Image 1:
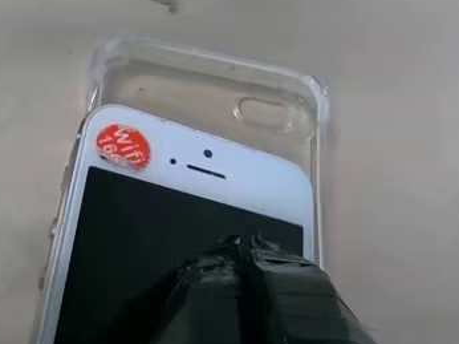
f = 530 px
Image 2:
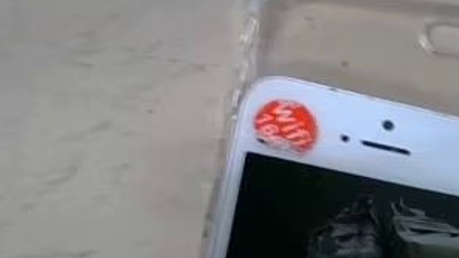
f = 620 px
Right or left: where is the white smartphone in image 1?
left
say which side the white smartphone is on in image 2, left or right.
right
